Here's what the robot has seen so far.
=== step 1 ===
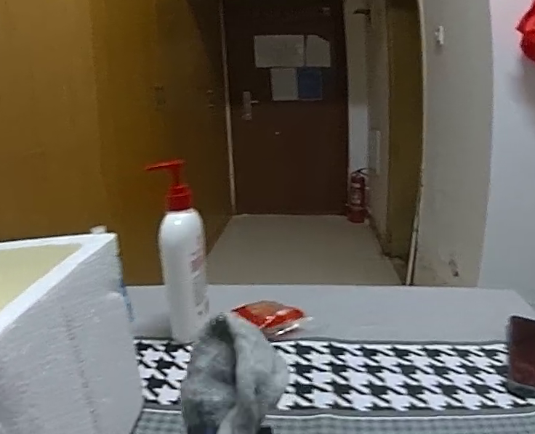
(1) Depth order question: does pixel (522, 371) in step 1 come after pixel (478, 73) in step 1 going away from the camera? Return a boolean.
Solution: false
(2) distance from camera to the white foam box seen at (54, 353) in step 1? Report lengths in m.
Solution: approx. 0.226 meters
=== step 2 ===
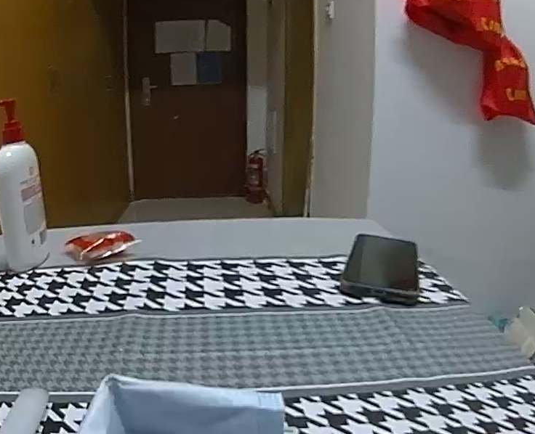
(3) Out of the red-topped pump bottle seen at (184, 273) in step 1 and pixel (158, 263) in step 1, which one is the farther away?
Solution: pixel (158, 263) in step 1
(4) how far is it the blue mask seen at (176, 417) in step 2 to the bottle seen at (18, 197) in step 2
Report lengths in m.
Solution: approx. 0.352 meters
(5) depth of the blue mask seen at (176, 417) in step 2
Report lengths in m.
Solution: approx. 0.200 meters
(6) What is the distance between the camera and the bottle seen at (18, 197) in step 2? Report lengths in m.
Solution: approx. 0.438 meters
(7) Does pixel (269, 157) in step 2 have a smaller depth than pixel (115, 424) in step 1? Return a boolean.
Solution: false
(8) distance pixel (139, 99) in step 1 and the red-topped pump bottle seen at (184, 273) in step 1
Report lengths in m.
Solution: approx. 1.592 meters
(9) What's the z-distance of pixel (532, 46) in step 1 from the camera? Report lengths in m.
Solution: approx. 1.107 meters
